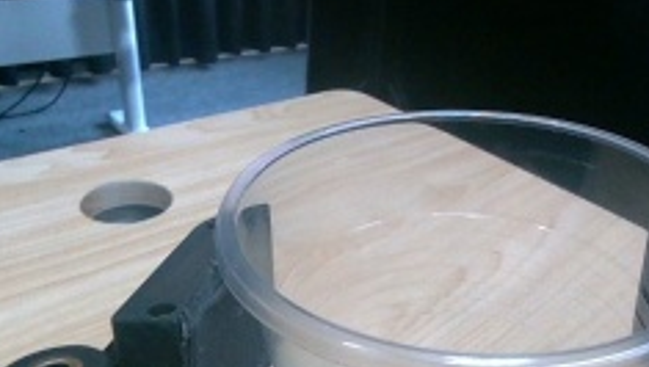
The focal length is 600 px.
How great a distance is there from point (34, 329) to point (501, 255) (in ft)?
0.718

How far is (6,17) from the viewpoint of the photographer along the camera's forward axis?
59.64 inches

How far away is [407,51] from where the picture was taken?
144.8 cm

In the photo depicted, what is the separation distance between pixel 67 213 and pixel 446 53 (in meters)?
1.193

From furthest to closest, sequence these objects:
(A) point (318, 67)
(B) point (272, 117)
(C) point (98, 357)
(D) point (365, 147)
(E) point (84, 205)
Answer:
(A) point (318, 67) > (B) point (272, 117) > (E) point (84, 205) > (D) point (365, 147) > (C) point (98, 357)

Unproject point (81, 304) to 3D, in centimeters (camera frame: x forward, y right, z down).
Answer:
(28.5, -11.0, 5.6)

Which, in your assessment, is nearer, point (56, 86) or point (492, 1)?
point (492, 1)

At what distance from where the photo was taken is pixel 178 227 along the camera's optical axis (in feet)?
1.130

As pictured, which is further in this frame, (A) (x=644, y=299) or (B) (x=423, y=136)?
(B) (x=423, y=136)

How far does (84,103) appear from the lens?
1977 millimetres

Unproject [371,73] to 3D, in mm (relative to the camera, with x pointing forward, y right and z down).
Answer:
(1442, 116, -261)

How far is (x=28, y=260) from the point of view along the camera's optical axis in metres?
0.312

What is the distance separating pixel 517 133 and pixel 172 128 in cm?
37.1

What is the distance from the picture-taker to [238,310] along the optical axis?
0.085m

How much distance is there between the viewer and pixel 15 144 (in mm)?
1724

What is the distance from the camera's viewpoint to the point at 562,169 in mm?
116

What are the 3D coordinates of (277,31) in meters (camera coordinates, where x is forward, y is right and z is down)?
(2.535, -0.180, -0.615)

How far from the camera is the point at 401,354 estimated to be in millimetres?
61

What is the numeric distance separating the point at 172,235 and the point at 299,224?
242 mm

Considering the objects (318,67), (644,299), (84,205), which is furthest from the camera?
(318,67)

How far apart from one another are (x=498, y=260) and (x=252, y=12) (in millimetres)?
2389

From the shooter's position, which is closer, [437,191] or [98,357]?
[98,357]

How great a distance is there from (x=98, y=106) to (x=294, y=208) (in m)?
2.001
